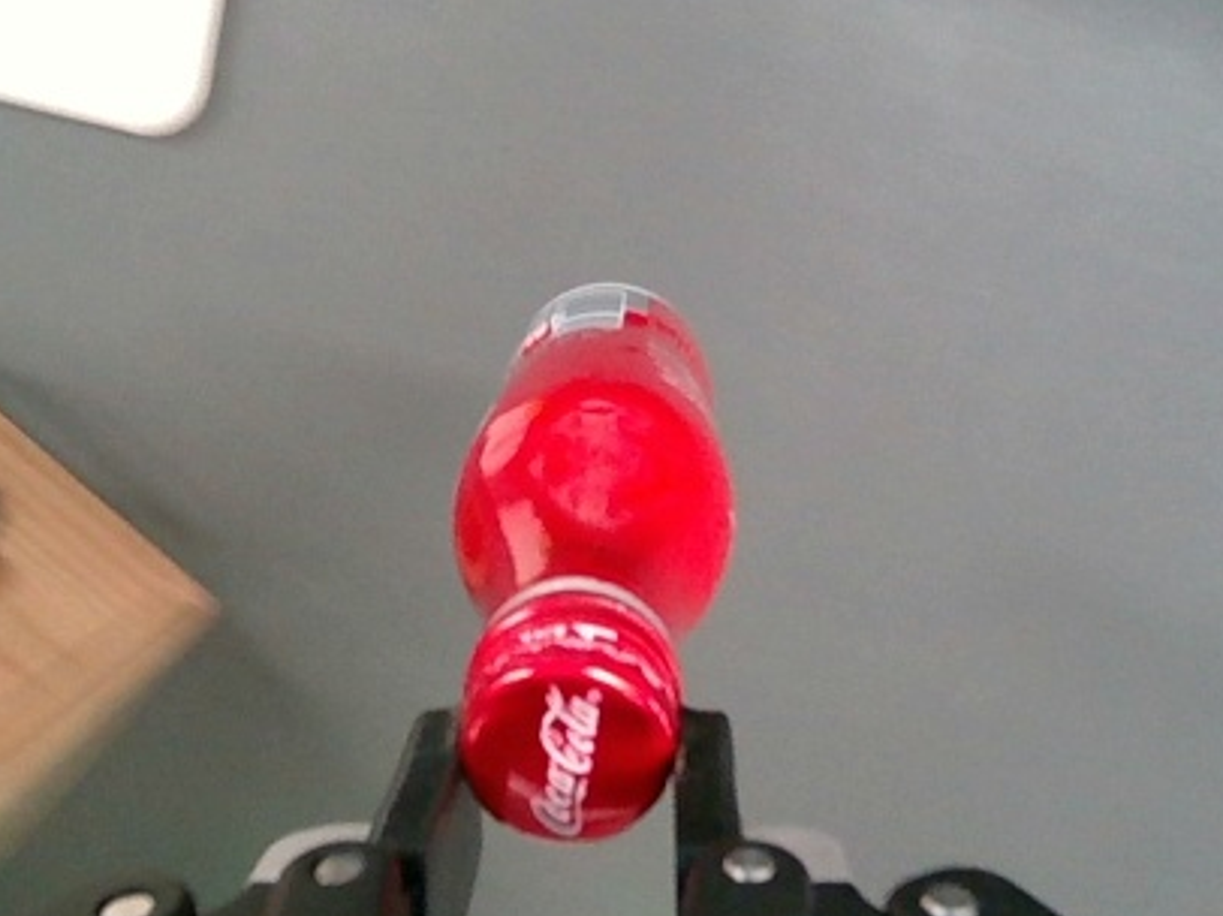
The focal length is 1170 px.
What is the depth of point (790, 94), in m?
0.58
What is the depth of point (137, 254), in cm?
62.0
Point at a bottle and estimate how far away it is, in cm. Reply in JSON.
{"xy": [594, 489], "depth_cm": 18.5}
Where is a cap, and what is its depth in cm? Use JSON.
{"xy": [573, 691], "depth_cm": 13.9}
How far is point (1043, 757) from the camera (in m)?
0.63
